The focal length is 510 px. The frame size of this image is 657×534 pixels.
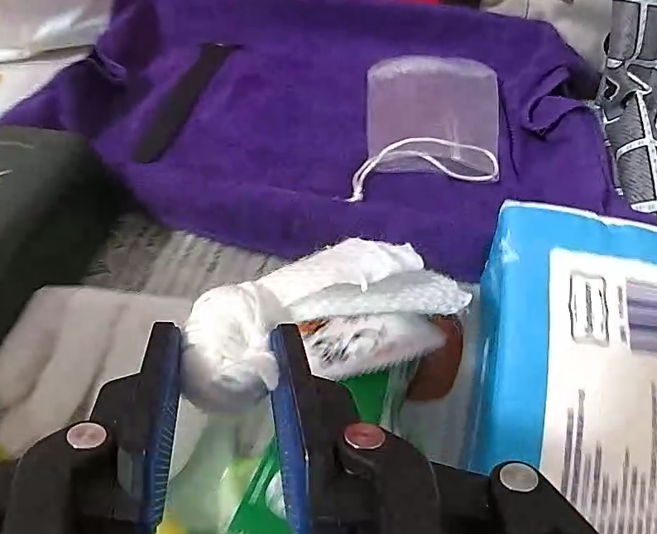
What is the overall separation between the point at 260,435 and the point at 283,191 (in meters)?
0.108

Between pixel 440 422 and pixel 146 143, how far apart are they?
9.25 inches

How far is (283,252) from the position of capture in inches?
9.80

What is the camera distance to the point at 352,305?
0.146 metres

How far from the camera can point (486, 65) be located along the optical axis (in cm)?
32.1

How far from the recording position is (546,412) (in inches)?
5.84

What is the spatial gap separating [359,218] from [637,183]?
0.531 feet

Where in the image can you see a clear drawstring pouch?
(431,127)

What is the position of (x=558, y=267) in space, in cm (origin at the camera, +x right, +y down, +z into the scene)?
(8.7, 0.2, 17.7)

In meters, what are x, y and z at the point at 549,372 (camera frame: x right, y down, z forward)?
(0.074, 0.036, 0.156)

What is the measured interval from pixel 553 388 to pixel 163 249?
0.199 metres

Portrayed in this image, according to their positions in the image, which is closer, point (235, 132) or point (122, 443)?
point (122, 443)

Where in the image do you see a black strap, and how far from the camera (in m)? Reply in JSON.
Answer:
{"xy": [183, 93], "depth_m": 0.328}

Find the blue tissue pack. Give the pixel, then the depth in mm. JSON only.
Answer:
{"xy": [588, 392], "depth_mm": 151}

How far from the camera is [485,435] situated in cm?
15.7

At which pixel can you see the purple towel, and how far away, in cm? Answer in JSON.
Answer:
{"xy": [299, 135], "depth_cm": 30.2}

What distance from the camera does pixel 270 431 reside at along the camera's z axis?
0.675 ft

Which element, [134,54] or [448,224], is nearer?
[448,224]

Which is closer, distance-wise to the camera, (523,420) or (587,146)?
(523,420)

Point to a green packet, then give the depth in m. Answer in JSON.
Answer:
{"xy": [266, 483], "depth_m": 0.163}

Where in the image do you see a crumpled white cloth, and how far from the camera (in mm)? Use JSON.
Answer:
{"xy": [299, 309], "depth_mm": 141}

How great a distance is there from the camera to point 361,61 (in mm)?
344

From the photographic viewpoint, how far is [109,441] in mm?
73
